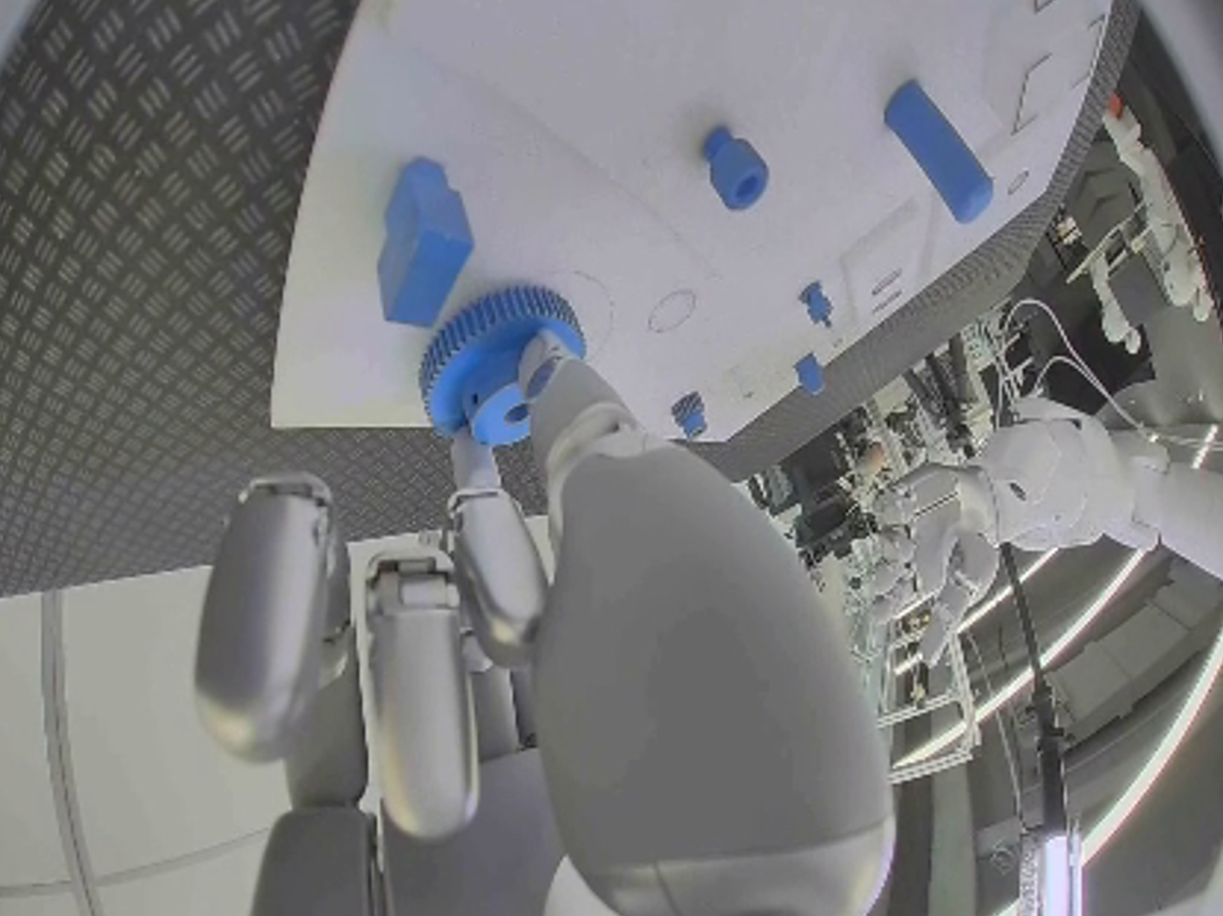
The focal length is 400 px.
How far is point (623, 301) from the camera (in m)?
0.147
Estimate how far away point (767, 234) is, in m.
0.138
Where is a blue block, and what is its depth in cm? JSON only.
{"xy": [425, 242], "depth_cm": 6.4}
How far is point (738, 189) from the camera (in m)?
0.082
